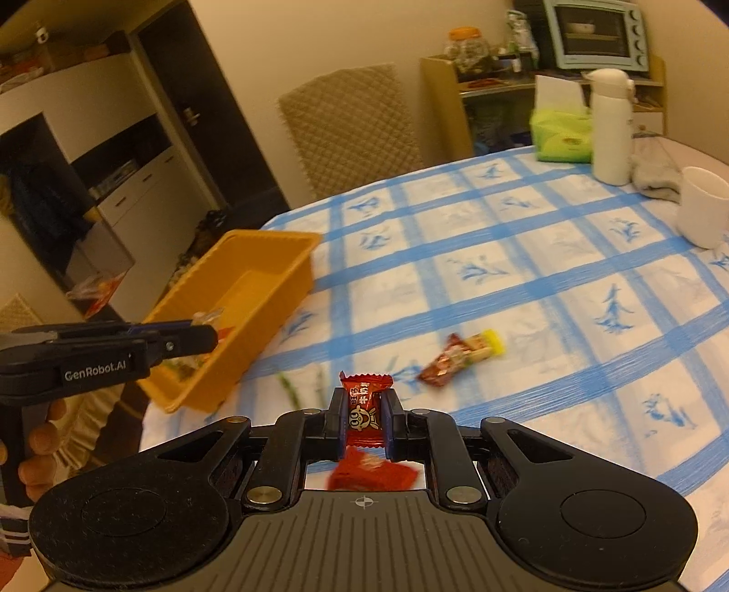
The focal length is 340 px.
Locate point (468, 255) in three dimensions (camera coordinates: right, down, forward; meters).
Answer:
(0.127, -0.072, 0.398)

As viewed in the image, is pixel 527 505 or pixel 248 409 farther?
pixel 248 409

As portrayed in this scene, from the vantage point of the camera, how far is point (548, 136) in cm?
46.5

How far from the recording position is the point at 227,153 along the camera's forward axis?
2.738 m

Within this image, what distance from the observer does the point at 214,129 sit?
8.385ft

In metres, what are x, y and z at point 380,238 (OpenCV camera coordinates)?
(0.023, -0.109, 0.481)

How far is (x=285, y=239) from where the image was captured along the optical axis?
43.9 cm

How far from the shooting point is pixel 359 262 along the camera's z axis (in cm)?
45.6

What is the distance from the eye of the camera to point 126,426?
55.47 inches

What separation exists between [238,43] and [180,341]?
137.0cm

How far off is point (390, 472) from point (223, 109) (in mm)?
3184

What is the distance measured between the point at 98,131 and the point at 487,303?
2.665 meters

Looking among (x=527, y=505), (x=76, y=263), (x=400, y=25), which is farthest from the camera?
(x=76, y=263)

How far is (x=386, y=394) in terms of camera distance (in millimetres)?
134

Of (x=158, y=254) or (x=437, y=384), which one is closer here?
(x=437, y=384)

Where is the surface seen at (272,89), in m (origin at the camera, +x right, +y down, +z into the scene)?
(-0.363, -0.892, 1.101)

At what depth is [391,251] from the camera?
451mm

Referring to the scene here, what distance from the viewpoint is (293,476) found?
6.4 cm

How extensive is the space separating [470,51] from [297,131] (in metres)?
0.671

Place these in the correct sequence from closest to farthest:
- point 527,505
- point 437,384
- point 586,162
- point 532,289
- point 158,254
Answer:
point 527,505 → point 437,384 → point 532,289 → point 586,162 → point 158,254

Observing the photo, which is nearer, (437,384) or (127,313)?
(437,384)

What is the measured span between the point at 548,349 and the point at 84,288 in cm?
246.2

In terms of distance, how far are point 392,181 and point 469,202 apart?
7.21 inches
